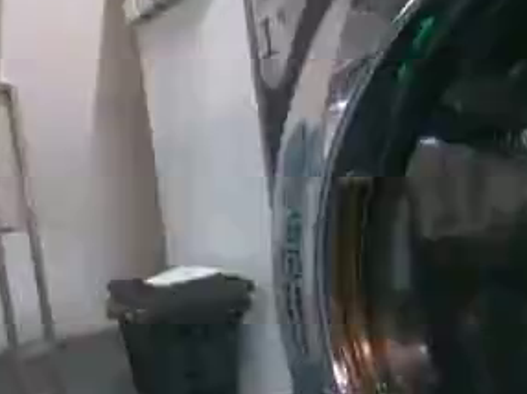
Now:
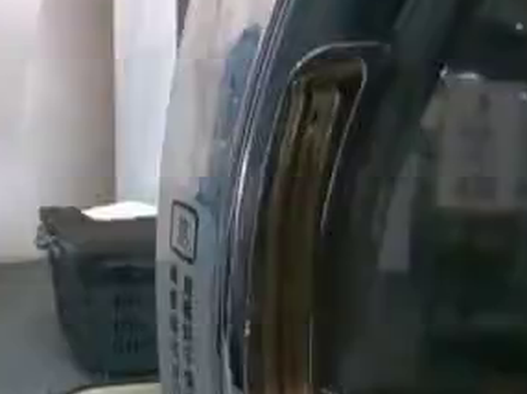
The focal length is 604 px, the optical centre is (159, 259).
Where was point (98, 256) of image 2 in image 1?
[166, 317]
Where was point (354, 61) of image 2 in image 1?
[367, 173]
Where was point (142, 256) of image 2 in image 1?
[202, 313]
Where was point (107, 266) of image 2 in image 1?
[174, 324]
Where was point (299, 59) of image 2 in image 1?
[344, 176]
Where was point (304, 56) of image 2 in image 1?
[346, 175]
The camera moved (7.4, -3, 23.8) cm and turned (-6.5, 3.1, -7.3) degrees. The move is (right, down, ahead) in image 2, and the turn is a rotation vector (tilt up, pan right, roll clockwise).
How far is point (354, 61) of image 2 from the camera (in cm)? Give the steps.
Match in image 1: (367, 173)
Lens distortion: small
Corrected for the turn = (367, 173) rotated by (6.5, -3.1, 7.3) degrees = (348, 129)
Disparity in y = 129 - 61 = 68 px
Pixels from centre = 129 - 259 = -130 px
Depth = (focal length * move down - pixels from centre * move ahead) / disparity = (604 * (-3) - (-130) * 23.8) / 68 = (-1812 - (-3094)) / 68 = 1282 / 68 = 18.9 cm
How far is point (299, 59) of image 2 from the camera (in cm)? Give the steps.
Match in image 1: (344, 176)
Lens distortion: small
Corrected for the turn = (344, 176) rotated by (6.5, -3.1, 7.3) degrees = (326, 129)
Disparity in y = 129 - 59 = 70 px
Pixels from centre = 129 - 259 = -130 px
Depth = (focal length * move down - pixels from centre * move ahead) / disparity = (604 * (-3) - (-130) * 23.8) / 70 = (-1812 - (-3094)) / 70 = 1282 / 70 = 18.3 cm
